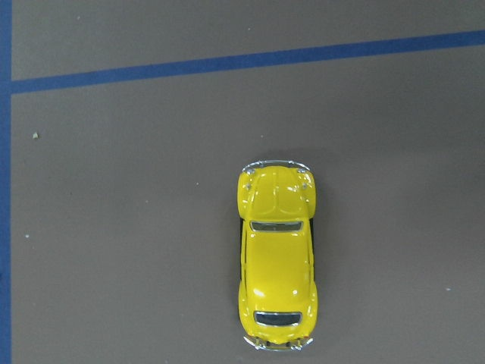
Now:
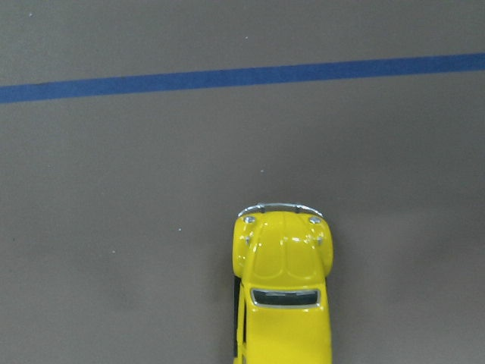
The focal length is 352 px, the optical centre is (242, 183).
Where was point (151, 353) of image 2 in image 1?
[176, 278]
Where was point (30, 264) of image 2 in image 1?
[83, 211]
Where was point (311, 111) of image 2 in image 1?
[301, 86]
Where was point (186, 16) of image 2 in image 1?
[200, 14]
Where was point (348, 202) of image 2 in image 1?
[332, 160]
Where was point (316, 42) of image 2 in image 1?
[306, 30]
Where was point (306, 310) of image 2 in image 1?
[291, 234]
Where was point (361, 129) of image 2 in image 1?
[343, 100]
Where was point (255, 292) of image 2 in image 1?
[253, 223]
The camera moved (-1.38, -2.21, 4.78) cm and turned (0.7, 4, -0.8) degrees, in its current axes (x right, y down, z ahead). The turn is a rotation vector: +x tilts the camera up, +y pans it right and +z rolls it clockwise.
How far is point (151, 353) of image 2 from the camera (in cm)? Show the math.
In image 1: (176, 278)
Lens distortion: small
Without the rotation = (176, 278) rotated by (-0.7, -4, 0.8) degrees = (149, 283)
Parallax in y = 283 - 353 = -70 px
Pixels from centre = 283 - 183 = 100 px
Depth = (focal length * move down - pixels from centre * move ahead) / parallax = (352 * (-2.21) - 100 * 4.78) / (-70) = (-777.92 - 478) / (-70) = -1255.92 / (-70) = 17.9 cm
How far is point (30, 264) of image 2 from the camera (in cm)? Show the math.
In image 1: (83, 211)
Lens distortion: small
Without the rotation = (83, 211) rotated by (-0.7, -4, 0.8) degrees = (52, 214)
Parallax in y = 214 - 264 = -50 px
Pixels from centre = 214 - 183 = 31 px
Depth = (focal length * move down - pixels from centre * move ahead) / parallax = (352 * (-2.21) - 31 * 4.78) / (-50) = (-777.92 - 148.18) / (-50) = -926.1 / (-50) = 18.5 cm
